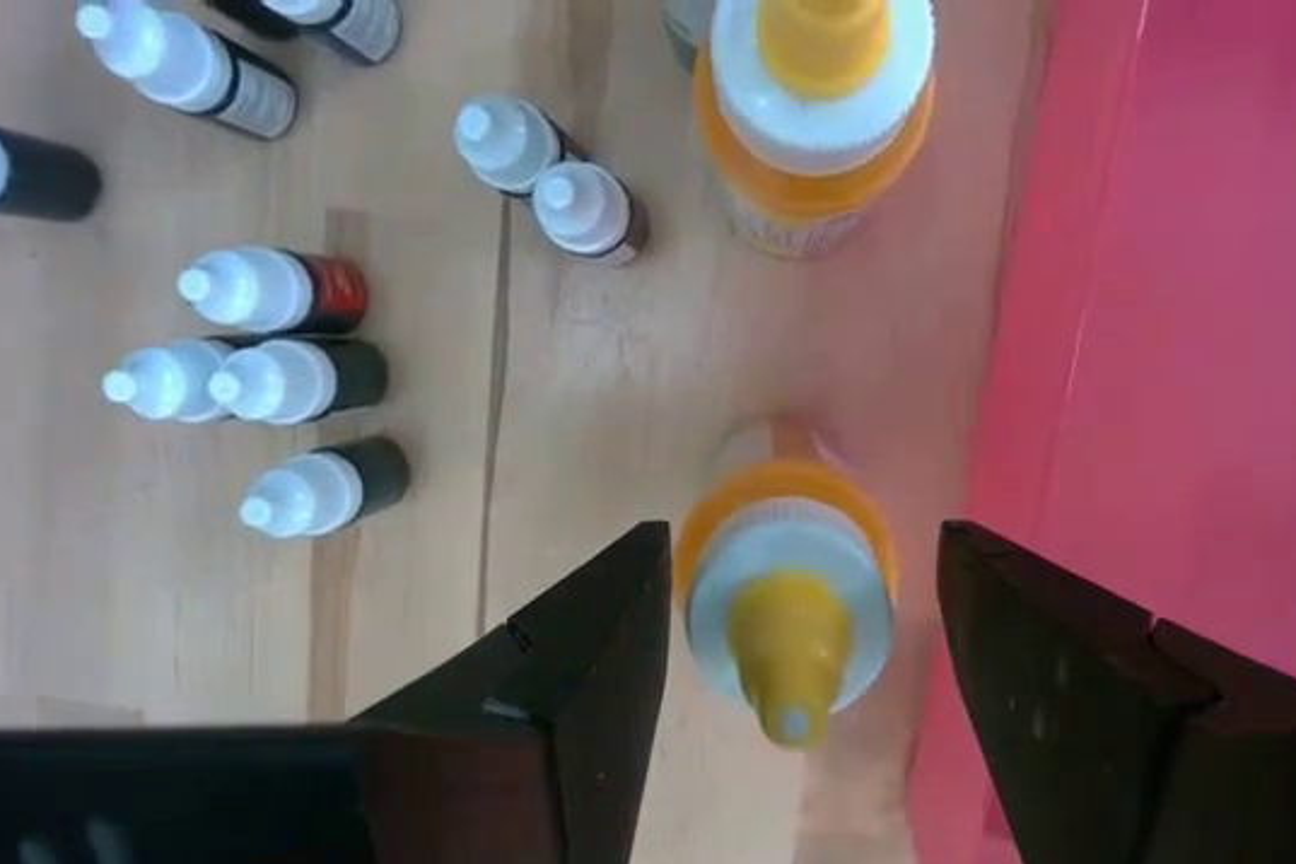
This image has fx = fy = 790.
gripper aperture needed for the small bottle seen at (334, 483)? I need it in centimetres. 1.7 cm
